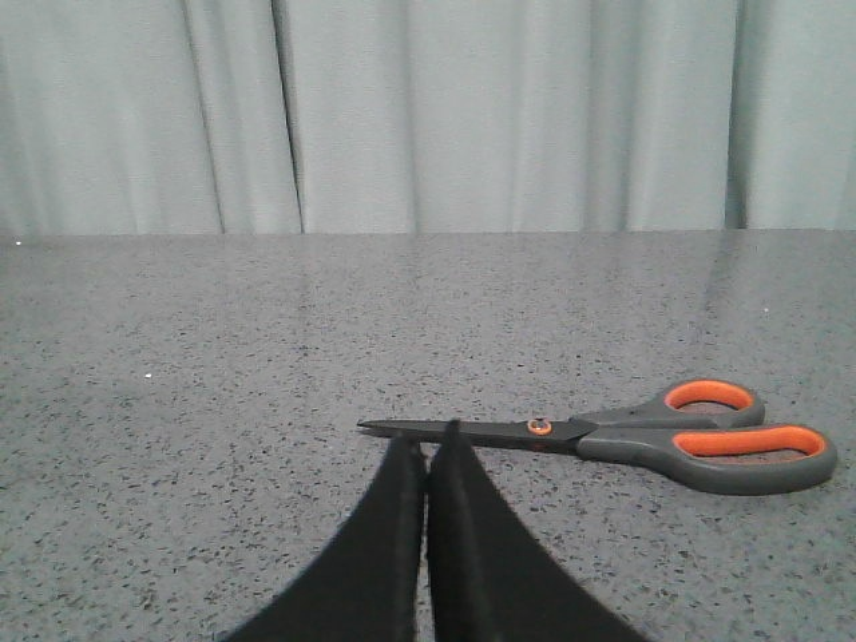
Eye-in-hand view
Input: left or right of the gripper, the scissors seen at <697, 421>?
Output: right
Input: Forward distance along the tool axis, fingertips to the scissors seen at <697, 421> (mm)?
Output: 157 millimeters
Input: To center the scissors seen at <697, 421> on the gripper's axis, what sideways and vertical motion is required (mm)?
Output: 122 millimeters to the right, 85 millimeters down
